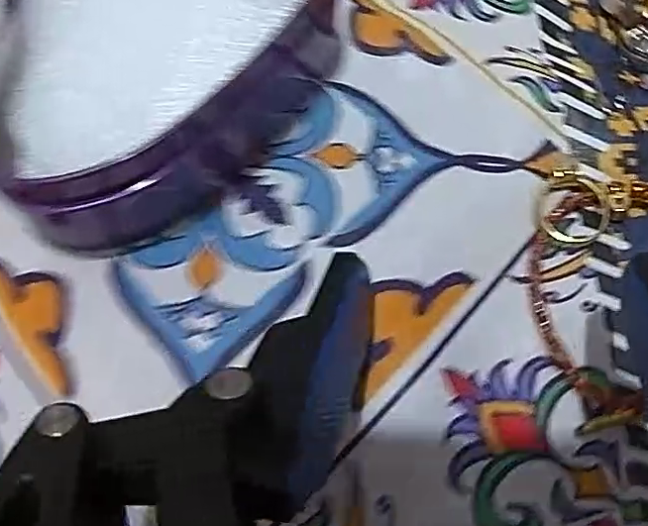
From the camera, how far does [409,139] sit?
0.16 meters

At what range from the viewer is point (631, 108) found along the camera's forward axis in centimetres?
16.3

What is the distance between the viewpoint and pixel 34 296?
14.2cm

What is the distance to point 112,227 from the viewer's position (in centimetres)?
14.2

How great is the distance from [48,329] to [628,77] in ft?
0.61

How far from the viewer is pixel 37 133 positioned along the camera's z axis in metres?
0.14

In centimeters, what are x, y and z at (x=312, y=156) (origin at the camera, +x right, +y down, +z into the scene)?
(-0.3, -2.7, 15.6)

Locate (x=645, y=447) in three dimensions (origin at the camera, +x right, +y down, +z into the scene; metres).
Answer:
(0.073, 0.049, 0.129)

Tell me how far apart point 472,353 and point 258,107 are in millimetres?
76

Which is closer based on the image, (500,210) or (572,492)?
(572,492)

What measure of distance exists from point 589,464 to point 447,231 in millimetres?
68

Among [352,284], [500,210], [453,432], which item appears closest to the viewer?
[352,284]

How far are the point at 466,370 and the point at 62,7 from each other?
0.14 m

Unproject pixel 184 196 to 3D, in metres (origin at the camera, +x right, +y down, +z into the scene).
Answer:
(-0.034, -0.014, 0.145)

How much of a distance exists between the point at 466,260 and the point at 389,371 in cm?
3.5

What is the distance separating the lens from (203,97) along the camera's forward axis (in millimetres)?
124

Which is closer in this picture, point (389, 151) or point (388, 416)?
point (388, 416)

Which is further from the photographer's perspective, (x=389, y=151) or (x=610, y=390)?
(x=389, y=151)

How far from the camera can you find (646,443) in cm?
13.0

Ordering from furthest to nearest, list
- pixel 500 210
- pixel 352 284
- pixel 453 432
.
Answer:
pixel 500 210, pixel 453 432, pixel 352 284

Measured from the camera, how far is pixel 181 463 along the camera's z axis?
74 millimetres

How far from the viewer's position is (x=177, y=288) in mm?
142

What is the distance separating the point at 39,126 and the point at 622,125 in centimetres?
16.1
